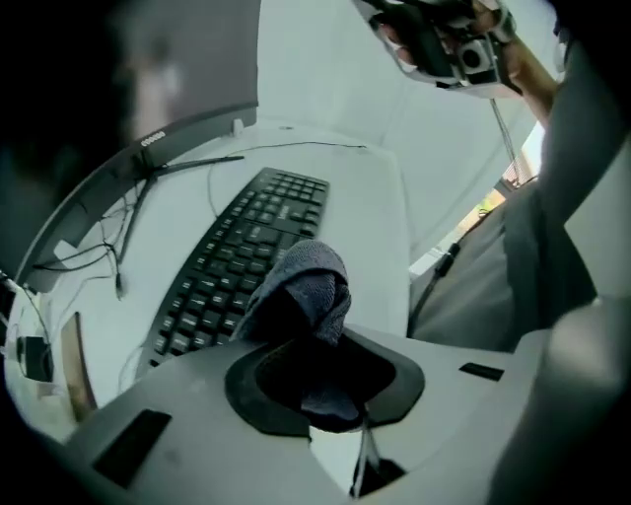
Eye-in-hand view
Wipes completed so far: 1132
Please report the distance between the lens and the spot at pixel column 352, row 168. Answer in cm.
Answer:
The distance between the camera and the spot at pixel column 352, row 168 comes out to 35.9 centimeters.
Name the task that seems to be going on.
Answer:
Wiping a keyboard with a cloth
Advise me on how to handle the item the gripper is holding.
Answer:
Keep a firm but gentle grip on the bunched cloth so it doesn't slip or catch on the keys.
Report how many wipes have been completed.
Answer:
1132 wipes have been completed so far.
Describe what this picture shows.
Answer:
A gripper holds a dark cloth over a black keyboard on a white desk, with a monitor and cables on the left and a person holding a device at the upper right.
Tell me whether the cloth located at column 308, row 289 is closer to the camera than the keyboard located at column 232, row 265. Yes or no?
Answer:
yes
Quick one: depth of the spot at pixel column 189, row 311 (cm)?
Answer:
The spot at pixel column 189, row 311 is at a depth of 10.5 centimeters.
